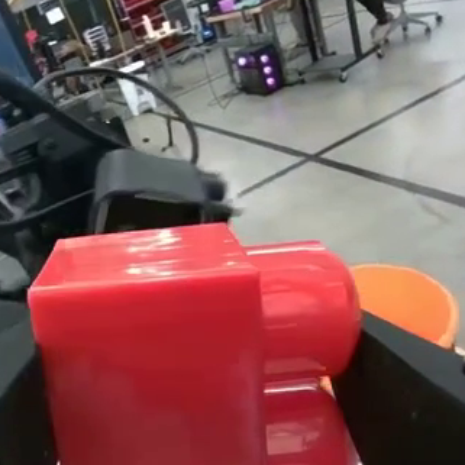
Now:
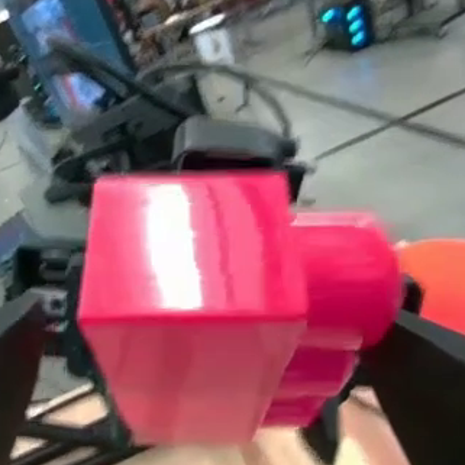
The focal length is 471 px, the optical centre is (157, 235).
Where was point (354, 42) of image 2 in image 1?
[267, 86]
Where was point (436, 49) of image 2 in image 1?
[340, 92]
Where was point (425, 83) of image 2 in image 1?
[333, 122]
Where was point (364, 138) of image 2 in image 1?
[283, 173]
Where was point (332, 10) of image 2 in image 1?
[245, 57]
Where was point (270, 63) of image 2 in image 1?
[191, 105]
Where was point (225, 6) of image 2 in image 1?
[145, 53]
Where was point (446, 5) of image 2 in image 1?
[345, 53]
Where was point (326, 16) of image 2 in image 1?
[241, 61]
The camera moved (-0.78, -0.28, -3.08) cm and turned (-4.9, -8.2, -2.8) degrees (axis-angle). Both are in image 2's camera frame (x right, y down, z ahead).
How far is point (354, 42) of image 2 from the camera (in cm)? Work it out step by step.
In image 1: (267, 86)
Lens distortion: small
Corrected for the turn = (267, 86) rotated by (4.9, 8.2, 2.8) degrees = (355, 40)
Disparity in y = 40 - 42 = -2 px, too small to triangulate
Depth by eye ≈ 450.4 cm
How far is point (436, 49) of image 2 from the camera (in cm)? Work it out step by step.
In image 1: (340, 92)
Lens distortion: small
Corrected for the turn = (340, 92) rotated by (4.9, 8.2, 2.8) degrees = (439, 46)
Disparity in x = 439 - 436 = 3 px, too small to triangulate
Depth by eye ≈ 386.1 cm
